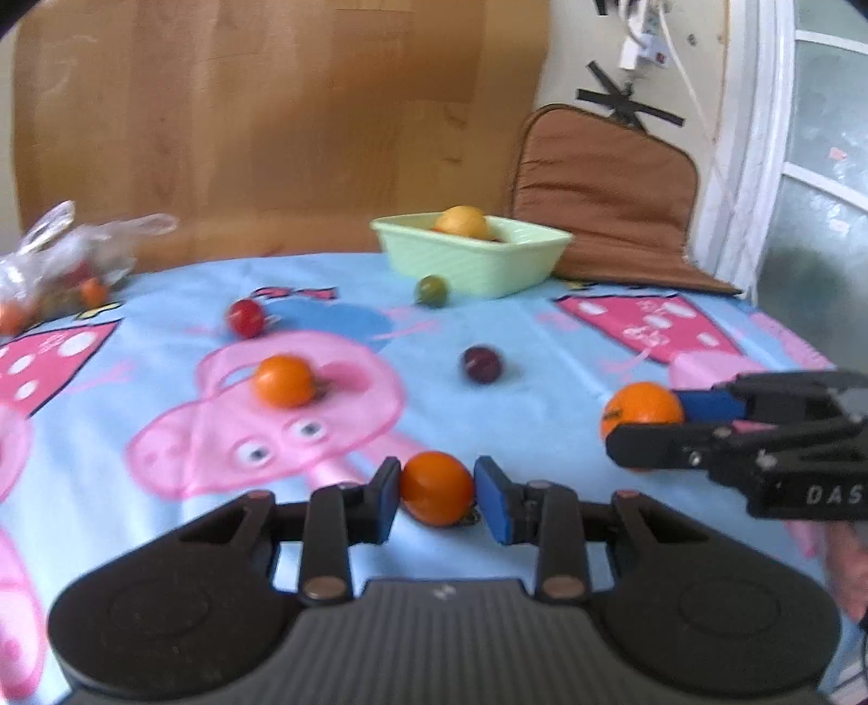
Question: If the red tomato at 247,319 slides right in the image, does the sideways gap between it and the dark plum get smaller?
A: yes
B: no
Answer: A

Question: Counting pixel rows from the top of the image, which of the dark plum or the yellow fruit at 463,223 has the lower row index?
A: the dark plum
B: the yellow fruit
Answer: B

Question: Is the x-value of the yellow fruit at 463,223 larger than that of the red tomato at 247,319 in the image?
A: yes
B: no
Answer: A

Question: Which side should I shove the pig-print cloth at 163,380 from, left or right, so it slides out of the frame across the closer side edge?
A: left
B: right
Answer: B

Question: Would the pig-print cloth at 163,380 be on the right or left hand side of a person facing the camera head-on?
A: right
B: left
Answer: A

